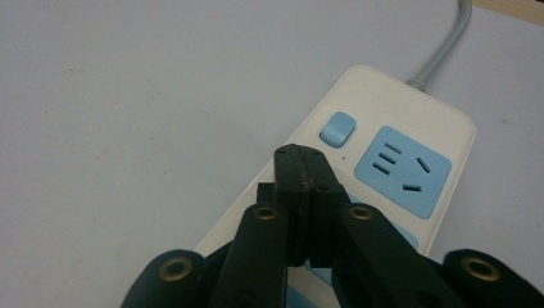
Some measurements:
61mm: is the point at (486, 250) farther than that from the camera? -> Yes.
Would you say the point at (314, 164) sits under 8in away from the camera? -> Yes.
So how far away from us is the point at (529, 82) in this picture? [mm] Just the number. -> 195
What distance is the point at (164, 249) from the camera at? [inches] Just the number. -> 5.0
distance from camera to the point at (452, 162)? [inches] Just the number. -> 4.8
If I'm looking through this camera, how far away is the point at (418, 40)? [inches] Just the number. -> 8.4
